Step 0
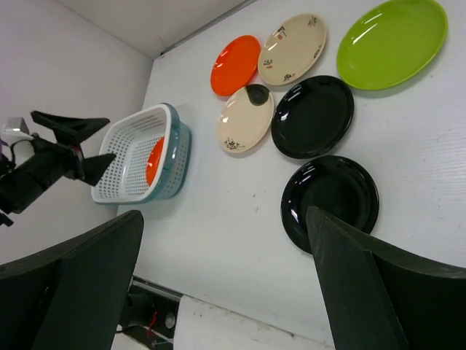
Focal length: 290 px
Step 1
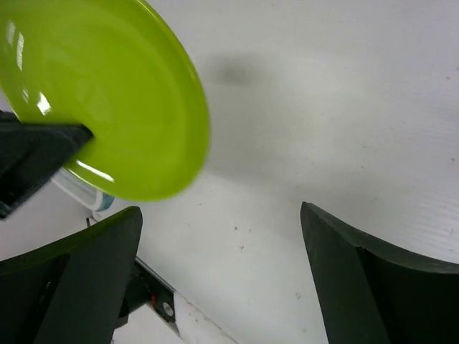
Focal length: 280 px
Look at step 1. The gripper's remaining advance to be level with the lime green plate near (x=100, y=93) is 3.2 in.
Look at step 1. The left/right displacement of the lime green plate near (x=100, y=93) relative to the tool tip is 3.2 in to the left.
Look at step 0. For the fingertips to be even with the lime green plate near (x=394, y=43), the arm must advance 13.5 in.
